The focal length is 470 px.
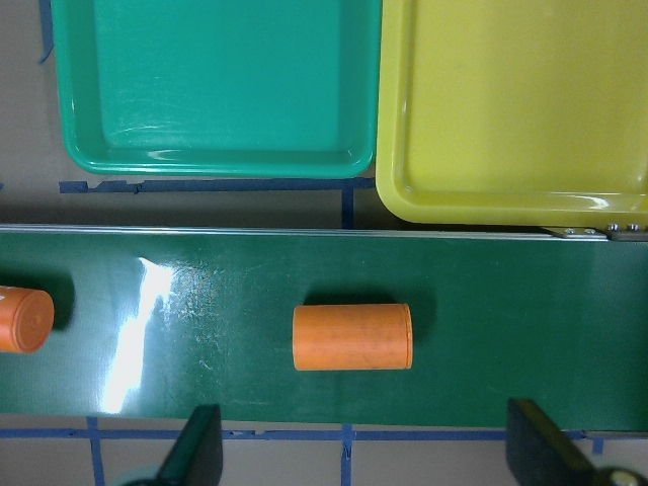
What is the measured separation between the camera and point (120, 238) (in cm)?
34.0

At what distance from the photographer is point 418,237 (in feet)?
1.100

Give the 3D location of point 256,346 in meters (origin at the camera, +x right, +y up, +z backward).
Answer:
(-0.052, -0.078, -0.354)

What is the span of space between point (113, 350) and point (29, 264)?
88 mm

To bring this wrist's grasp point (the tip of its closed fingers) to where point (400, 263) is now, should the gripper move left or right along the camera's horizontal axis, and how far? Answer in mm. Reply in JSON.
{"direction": "right", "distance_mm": 42}

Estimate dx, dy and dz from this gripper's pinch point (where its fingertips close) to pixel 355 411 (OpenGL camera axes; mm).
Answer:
(11, -72, -202)

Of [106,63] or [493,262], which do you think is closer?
[493,262]

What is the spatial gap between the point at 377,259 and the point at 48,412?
0.284 metres

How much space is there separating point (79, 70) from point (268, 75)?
14.9 cm

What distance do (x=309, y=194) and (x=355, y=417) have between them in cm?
18.4

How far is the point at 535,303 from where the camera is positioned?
0.341 metres

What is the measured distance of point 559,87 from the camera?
377 millimetres

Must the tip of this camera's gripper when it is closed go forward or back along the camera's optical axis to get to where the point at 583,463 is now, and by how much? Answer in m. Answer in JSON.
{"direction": "back", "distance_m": 0.050}

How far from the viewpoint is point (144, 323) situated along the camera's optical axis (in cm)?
35.2

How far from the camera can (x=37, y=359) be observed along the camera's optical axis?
361mm

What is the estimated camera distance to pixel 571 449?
11.3 cm

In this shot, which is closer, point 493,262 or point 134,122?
point 493,262

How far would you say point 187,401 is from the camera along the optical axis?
0.363 metres

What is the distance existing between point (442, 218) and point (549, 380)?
5.70 inches

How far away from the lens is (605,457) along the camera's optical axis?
445mm

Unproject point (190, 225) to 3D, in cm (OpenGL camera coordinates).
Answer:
(-11.8, 1.5, -41.0)

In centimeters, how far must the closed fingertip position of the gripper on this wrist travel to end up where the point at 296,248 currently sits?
19.0

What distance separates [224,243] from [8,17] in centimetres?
26.4

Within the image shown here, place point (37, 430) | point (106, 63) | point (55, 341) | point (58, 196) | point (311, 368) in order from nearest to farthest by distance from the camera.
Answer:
1. point (311, 368)
2. point (55, 341)
3. point (106, 63)
4. point (58, 196)
5. point (37, 430)

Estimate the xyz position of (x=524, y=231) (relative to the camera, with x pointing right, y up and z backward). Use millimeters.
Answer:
(160, 9, -379)

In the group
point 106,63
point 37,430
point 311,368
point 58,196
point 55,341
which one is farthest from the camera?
point 37,430

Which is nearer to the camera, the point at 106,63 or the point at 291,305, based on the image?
the point at 291,305
